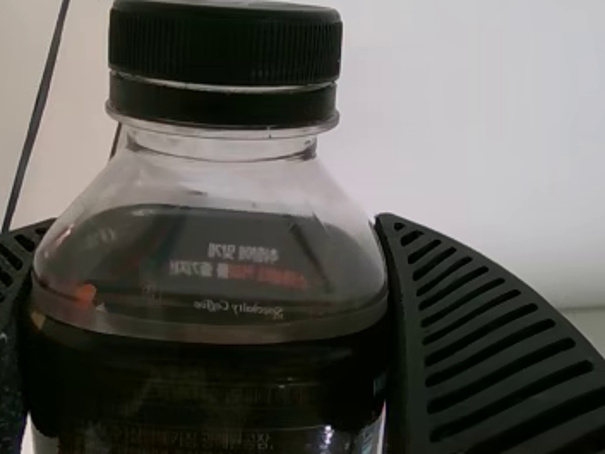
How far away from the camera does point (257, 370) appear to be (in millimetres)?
92

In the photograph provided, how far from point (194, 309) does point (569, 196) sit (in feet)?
3.393

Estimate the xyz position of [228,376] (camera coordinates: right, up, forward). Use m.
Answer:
(-0.010, -0.020, 0.091)

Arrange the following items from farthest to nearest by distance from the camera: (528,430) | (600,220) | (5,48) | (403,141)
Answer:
(600,220) > (403,141) > (5,48) > (528,430)

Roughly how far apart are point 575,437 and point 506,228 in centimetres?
111.8

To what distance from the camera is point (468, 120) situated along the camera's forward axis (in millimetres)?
876

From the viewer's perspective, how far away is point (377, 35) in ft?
2.461

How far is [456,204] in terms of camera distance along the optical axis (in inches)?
42.83

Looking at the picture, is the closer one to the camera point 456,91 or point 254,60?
point 254,60

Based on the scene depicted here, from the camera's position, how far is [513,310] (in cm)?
9.9

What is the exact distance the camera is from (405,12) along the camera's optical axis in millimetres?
721

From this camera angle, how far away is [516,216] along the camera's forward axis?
3.642ft

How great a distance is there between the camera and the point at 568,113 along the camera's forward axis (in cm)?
84.8

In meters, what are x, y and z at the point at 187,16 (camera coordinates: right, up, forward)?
(-0.017, 0.030, 0.095)

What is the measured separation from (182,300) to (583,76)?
78.9cm

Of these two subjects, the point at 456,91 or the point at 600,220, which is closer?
the point at 456,91

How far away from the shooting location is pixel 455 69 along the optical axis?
2.588 feet

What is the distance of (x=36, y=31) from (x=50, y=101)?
0.213 feet

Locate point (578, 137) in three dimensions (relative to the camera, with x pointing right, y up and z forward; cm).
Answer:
(35.6, 11.6, 89.2)

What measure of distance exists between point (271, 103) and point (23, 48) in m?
0.551

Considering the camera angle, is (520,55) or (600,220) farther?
(600,220)

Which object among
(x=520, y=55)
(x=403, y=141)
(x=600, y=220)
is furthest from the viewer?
(x=600, y=220)

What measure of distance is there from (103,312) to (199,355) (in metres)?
0.015
